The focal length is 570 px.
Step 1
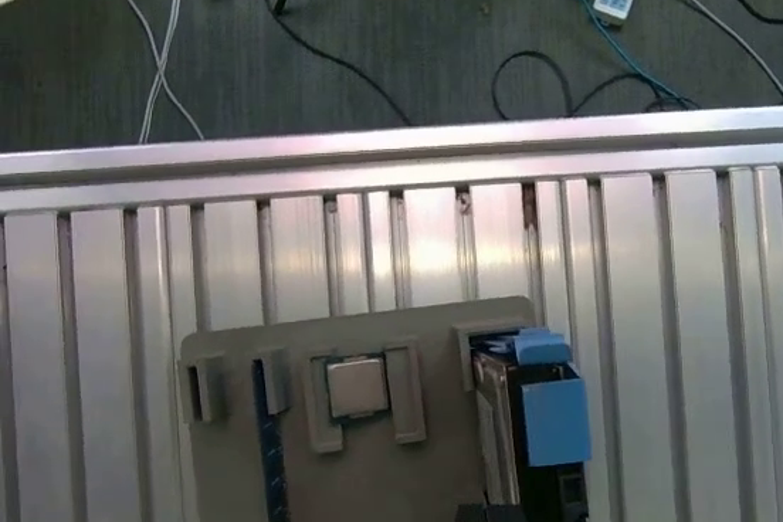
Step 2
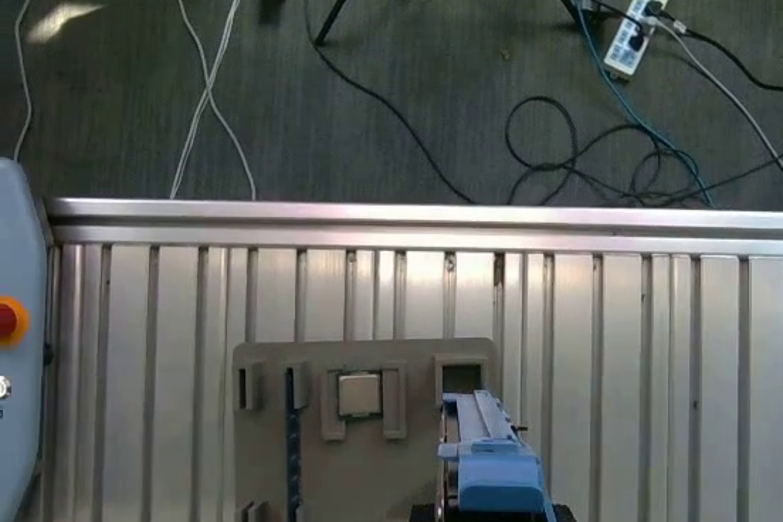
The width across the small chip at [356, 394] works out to 3 centimetres.
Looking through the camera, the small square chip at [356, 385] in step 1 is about 32 centimetres away.
